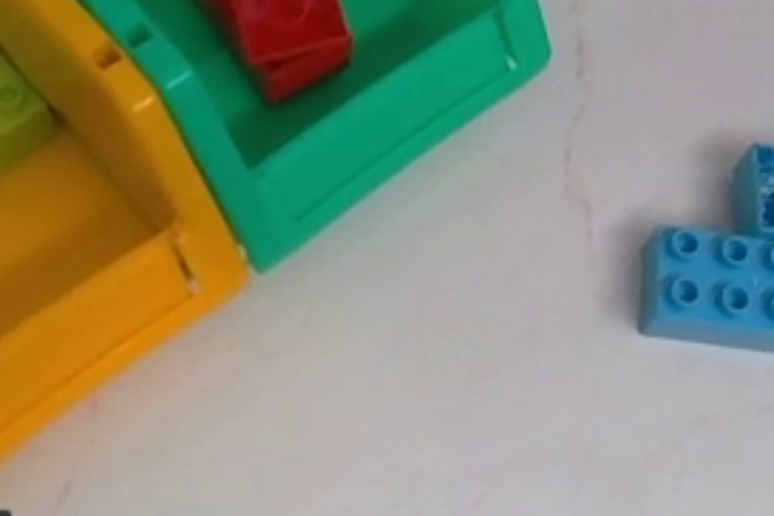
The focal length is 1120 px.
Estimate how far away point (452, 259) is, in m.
0.361
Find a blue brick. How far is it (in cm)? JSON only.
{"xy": [769, 296], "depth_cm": 34.8}
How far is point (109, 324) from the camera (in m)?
0.297
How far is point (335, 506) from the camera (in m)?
0.321
